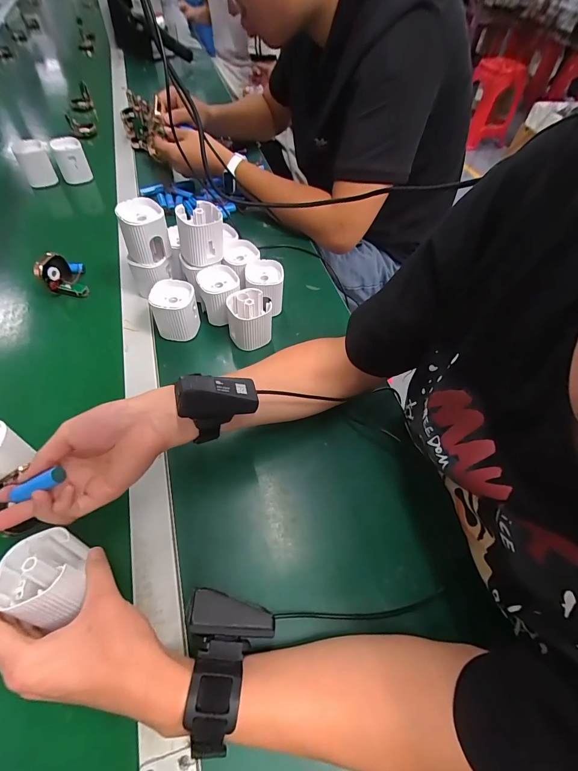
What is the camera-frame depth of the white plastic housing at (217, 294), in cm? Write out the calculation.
Edges: (218, 264), (218, 326)
True span across the line of sight ~ 9.0 cm
Apparent span = 326 - 264 = 62 px
Focal length ~ 340 px
Distance = focal length * true span / apparent span = 340 * 9.0 / 62 = 49.4 cm
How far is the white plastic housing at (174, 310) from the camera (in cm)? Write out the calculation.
Edges: (174, 279), (174, 341)
True span across the line of sight ~ 8.6 cm
Apparent span = 341 - 279 = 62 px
Distance = focal length * true span / apparent span = 340 * 8.6 / 62 = 47.2 cm
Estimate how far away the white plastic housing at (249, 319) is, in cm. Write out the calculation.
Edges: (249, 287), (249, 351)
True span across the line of sight ~ 8.8 cm
Apparent span = 351 - 287 = 64 px
Distance = focal length * true span / apparent span = 340 * 8.8 / 64 = 46.8 cm
